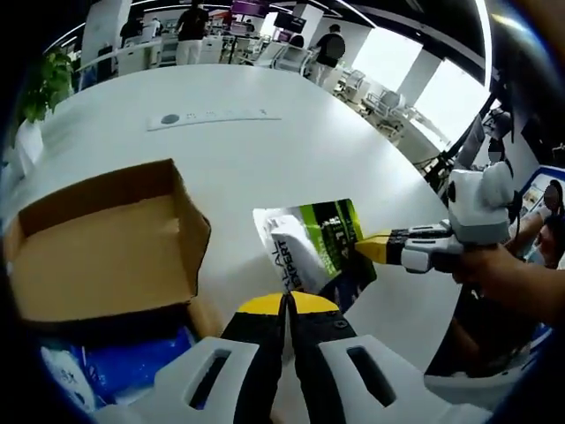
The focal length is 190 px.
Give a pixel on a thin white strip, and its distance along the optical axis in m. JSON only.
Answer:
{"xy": [212, 117], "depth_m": 0.321}

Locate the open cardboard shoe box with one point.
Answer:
(101,252)

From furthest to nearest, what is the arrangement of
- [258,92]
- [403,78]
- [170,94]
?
[403,78], [258,92], [170,94]

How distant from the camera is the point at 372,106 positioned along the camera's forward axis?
3.176 m

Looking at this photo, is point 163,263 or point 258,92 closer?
point 163,263

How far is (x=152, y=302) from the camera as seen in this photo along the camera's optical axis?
0.064 metres

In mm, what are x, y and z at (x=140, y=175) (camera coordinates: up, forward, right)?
(37, 150, -157)

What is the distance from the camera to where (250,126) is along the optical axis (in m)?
0.334

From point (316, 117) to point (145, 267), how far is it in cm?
50.5

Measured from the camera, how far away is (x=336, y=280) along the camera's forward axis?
6.64 inches

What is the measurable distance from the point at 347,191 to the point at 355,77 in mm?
4589

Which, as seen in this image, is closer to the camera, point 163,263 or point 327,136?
point 163,263

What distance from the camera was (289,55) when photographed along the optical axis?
6.961ft

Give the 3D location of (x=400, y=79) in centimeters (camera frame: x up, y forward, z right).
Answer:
(326.3, 318.9, 280.3)

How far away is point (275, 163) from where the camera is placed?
28.8 cm

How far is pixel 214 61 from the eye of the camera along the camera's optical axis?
78.25 inches

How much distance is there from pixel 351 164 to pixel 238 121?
0.248 meters

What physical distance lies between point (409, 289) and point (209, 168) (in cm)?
34.5

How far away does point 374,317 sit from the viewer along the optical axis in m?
0.182
